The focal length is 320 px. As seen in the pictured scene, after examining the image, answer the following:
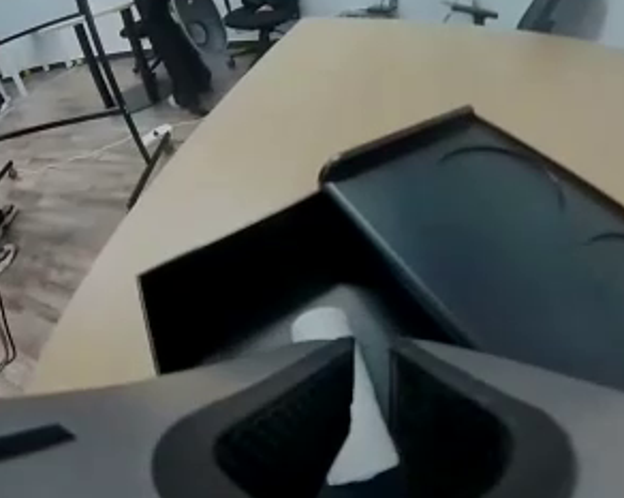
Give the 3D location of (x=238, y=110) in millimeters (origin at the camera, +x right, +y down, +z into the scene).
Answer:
(-106, -185, 414)

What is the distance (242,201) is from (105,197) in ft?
5.186

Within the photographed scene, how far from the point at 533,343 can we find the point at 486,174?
111 mm

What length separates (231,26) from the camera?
1.958 meters

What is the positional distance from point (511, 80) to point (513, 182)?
0.386 metres

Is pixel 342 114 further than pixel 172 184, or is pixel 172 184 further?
pixel 342 114

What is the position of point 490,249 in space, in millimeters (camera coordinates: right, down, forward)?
(90, 3, 150)

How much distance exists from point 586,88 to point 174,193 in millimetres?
646

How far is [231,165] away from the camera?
1.103 feet

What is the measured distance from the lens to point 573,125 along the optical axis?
323 millimetres

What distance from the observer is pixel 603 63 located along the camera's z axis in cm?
45.3

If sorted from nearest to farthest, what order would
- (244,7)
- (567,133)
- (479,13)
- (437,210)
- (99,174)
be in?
(437,210), (567,133), (479,13), (99,174), (244,7)

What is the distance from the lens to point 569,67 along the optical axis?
44.3 cm

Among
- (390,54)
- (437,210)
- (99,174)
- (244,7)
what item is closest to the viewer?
(437,210)

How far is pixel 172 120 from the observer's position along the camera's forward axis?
1962 millimetres

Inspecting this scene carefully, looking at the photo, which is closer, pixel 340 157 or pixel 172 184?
pixel 340 157

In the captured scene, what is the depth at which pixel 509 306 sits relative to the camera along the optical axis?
0.130 meters

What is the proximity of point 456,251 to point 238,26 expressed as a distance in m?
2.467

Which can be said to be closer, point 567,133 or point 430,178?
point 430,178

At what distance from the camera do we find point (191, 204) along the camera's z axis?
0.305m

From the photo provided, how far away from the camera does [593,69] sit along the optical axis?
43.2 centimetres

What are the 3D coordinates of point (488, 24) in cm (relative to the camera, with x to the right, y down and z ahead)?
(111.2, -141.7, 153.3)

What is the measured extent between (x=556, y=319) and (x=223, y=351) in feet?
0.632
